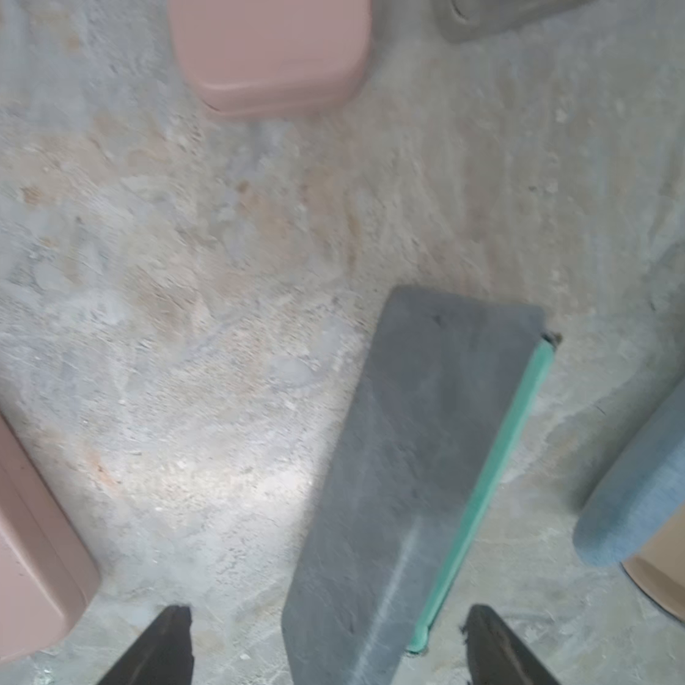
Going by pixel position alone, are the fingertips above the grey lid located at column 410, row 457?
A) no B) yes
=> A
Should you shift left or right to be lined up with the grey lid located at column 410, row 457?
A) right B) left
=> A
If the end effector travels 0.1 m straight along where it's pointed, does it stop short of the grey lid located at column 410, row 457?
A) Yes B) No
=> B
